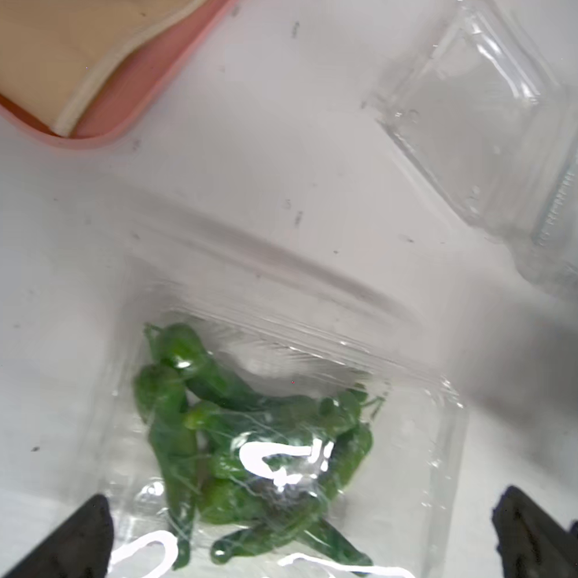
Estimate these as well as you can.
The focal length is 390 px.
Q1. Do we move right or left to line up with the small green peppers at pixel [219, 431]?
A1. left

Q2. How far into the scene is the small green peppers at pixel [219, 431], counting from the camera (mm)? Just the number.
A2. 177

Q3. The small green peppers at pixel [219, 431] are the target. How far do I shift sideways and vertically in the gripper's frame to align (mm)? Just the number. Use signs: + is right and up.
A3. [-35, -45]

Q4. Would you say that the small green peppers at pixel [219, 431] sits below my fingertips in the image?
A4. no

